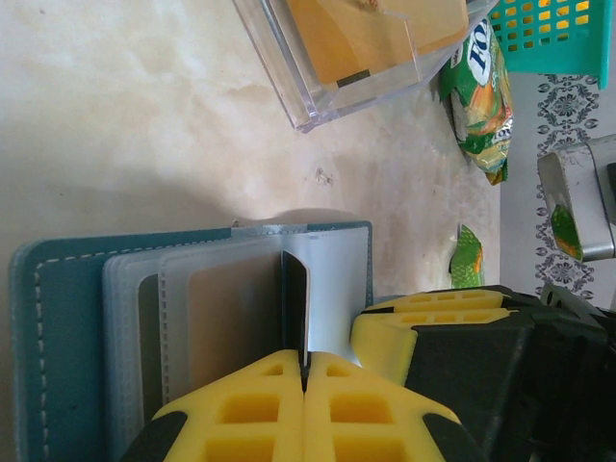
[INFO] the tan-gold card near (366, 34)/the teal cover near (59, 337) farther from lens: The tan-gold card.
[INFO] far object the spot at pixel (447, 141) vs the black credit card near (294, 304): The spot at pixel (447, 141).
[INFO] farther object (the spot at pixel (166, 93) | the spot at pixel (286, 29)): The spot at pixel (286, 29).
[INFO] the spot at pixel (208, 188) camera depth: 11 cm.
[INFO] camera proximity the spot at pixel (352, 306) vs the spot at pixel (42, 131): The spot at pixel (42, 131).
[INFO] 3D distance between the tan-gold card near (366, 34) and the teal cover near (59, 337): 13 cm.
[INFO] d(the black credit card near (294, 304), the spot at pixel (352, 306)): 6 cm.
